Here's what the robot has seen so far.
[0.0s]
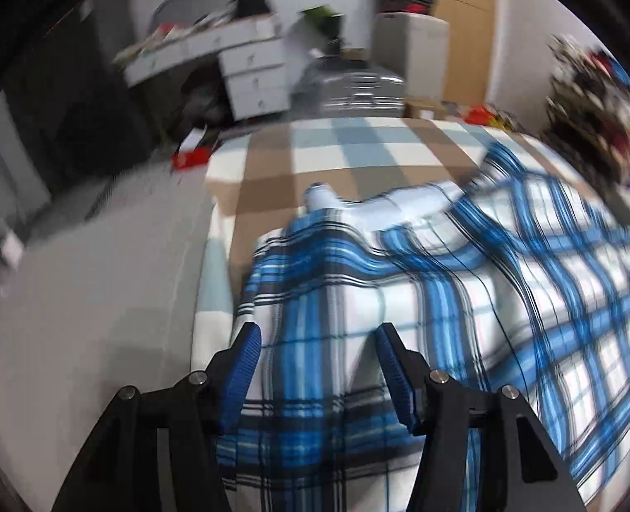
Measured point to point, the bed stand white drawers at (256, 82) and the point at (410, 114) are 863 mm apart.
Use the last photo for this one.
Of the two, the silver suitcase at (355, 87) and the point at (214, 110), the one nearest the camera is the silver suitcase at (355, 87).
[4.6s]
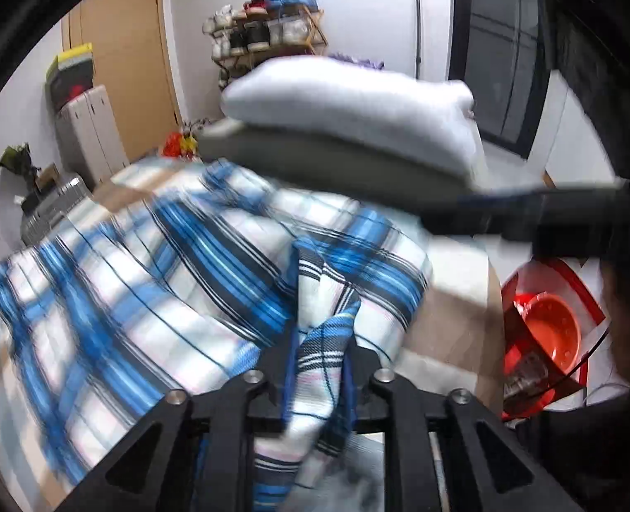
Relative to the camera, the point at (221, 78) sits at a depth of 1240 mm.
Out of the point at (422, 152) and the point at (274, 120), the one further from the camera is the point at (274, 120).
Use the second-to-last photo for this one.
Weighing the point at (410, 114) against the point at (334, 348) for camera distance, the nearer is the point at (334, 348).
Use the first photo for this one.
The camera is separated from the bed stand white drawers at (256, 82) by 1166 mm.
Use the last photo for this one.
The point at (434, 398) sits 66 mm from the camera.
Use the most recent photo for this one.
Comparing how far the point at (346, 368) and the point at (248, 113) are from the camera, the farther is the point at (248, 113).
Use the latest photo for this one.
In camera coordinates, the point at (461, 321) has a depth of 172 mm.
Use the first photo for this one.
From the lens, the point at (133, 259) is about 167 mm away.
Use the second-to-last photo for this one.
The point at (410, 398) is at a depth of 67 mm.
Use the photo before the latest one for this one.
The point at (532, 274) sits 146 mm from the camera.
